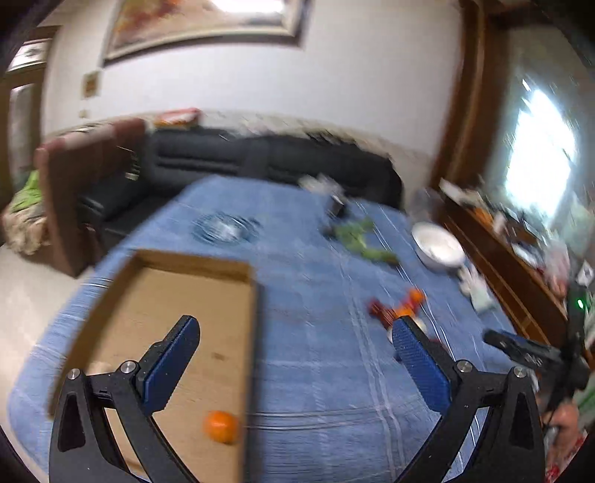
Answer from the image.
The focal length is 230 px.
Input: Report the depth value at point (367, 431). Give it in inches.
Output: 7 in
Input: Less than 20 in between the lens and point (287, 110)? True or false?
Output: false
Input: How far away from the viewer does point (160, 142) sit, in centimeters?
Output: 127 cm
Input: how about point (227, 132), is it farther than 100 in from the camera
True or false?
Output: false
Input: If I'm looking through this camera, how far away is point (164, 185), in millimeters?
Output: 1303 mm
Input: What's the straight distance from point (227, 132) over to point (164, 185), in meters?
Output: 0.55 m
